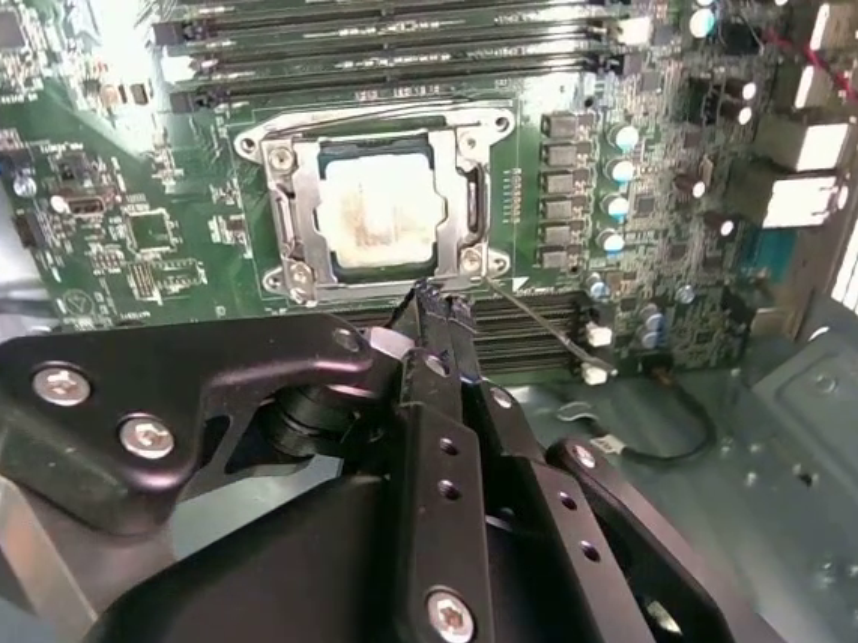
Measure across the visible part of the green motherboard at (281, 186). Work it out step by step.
Physical size: about 27.7 cm
Edges: (6, 186), (723, 186)
Apparent size = 723 - 6 = 717 px
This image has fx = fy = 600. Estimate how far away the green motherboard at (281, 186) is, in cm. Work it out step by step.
Depth = focal length * physical size / apparent size = 600 * 27.7 / 717 = 23.2 cm
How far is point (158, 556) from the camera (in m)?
0.069
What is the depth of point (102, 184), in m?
0.225
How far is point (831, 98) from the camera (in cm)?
20.1
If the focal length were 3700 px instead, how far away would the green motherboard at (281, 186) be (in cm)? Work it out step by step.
Depth = focal length * physical size / apparent size = 3700 * 27.7 / 717 = 142.9 cm
